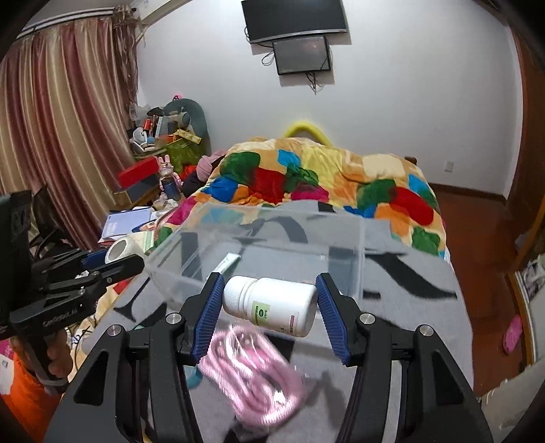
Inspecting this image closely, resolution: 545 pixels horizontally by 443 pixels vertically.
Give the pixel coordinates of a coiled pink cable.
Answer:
[252, 372]

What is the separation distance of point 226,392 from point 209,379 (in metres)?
0.042

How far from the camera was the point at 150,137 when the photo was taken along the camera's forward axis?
1619 millimetres

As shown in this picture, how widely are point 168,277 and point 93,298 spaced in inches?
4.57

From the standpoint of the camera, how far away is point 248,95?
4.946 ft

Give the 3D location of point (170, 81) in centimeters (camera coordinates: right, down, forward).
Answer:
(-94.8, -141.3, 152.9)

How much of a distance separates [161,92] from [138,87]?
381 millimetres

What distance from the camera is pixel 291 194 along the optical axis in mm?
766

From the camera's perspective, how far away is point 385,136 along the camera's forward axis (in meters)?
1.384

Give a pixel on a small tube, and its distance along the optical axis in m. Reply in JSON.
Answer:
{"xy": [228, 260], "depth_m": 0.318}

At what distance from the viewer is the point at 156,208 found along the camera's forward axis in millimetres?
1043

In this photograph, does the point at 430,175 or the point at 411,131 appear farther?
the point at 430,175

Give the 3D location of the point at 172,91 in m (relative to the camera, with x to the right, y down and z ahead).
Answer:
(-0.934, -1.322, 1.599)

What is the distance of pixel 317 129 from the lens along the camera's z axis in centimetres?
153.4

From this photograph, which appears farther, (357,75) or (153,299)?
(357,75)

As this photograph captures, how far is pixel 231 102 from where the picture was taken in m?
1.576

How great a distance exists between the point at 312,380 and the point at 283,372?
1.45 inches

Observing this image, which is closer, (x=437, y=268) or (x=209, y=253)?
(x=437, y=268)

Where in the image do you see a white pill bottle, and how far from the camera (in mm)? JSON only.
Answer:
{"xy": [272, 301], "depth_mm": 96}

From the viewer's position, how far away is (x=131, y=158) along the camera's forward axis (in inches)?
63.10
